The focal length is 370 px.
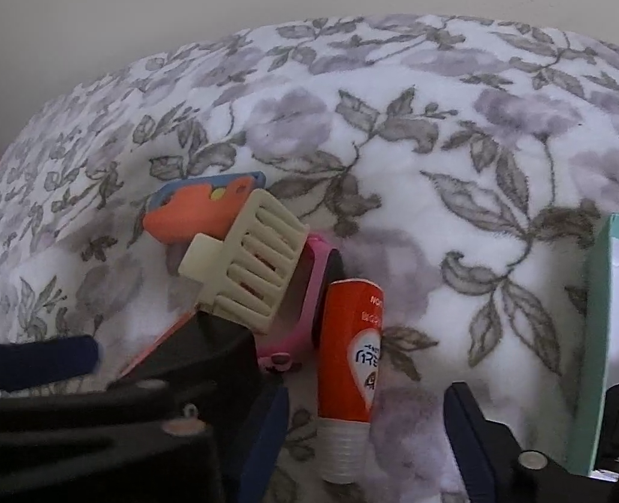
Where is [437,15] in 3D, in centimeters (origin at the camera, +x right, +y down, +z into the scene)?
(11.1, -23.1, 28.7)

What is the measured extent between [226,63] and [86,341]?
0.296m

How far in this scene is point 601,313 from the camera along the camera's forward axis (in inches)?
4.01

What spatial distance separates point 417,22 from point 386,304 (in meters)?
0.278

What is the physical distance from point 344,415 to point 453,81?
22.0cm

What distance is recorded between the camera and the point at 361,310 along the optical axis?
5.24 inches

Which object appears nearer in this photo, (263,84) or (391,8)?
(263,84)

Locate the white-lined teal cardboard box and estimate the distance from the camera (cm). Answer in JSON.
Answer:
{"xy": [592, 349], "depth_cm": 10.3}

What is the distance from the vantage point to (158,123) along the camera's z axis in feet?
1.010

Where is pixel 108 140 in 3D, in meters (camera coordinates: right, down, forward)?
(-0.211, -0.118, 0.333)

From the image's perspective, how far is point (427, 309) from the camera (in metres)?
0.148

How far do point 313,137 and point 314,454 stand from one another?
177mm

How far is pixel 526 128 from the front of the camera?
0.602 feet

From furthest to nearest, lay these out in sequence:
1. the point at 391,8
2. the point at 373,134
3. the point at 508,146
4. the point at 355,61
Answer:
the point at 391,8
the point at 355,61
the point at 373,134
the point at 508,146

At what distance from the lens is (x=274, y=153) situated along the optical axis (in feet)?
0.738

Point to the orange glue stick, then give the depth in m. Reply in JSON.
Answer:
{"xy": [353, 361], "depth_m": 0.125}

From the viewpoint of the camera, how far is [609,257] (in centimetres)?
10.3

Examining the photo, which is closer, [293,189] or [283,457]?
[283,457]

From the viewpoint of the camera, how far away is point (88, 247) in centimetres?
24.3
